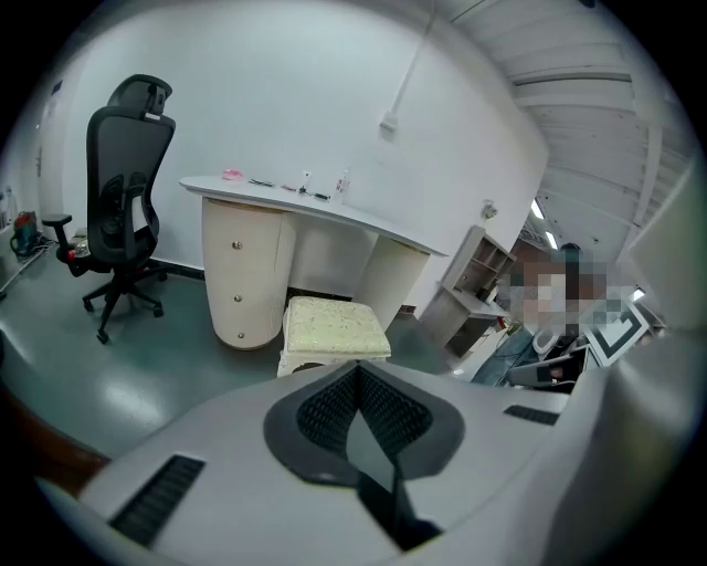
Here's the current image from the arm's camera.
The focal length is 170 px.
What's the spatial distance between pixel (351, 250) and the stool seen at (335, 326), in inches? 27.8 inches
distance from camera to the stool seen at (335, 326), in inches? 20.8 inches
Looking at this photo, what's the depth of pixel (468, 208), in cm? 114.0 centimeters
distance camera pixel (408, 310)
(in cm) 159.8 centimeters
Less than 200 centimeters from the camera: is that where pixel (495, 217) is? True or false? True
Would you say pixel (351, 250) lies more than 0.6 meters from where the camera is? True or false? True
